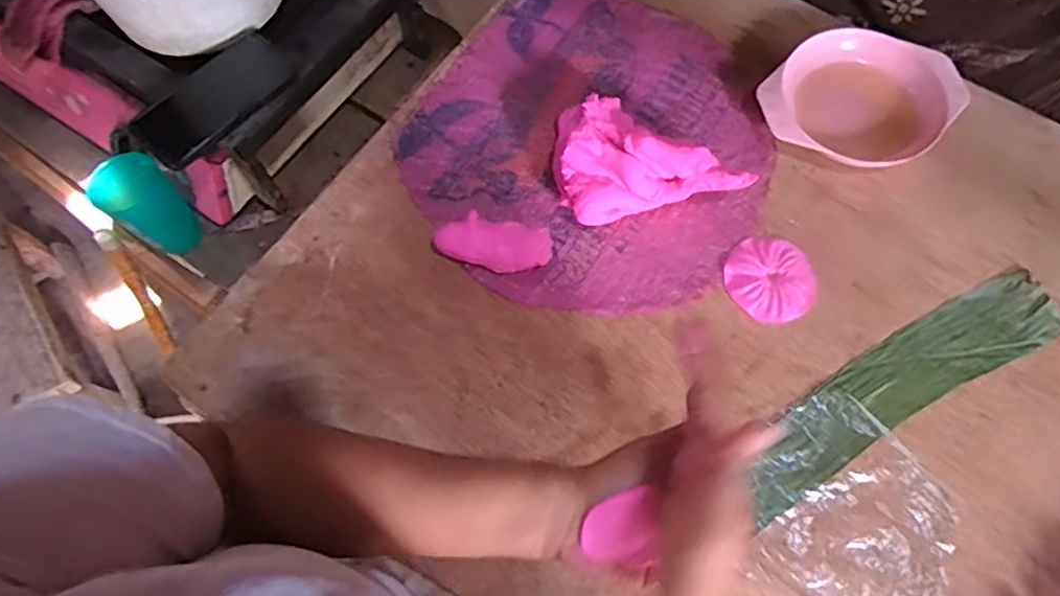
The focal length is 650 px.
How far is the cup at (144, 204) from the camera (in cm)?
77.2
